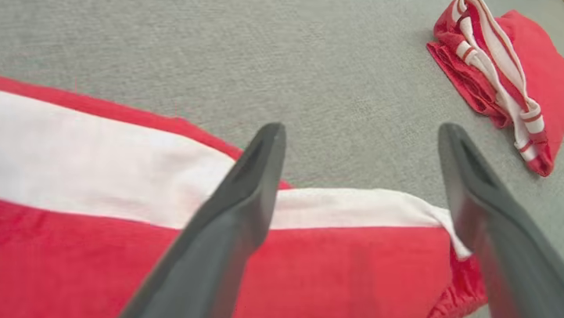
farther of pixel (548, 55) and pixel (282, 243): pixel (548, 55)
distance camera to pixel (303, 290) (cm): 13.8
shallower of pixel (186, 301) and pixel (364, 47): pixel (186, 301)
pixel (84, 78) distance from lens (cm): 20.3
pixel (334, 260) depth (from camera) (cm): 14.9
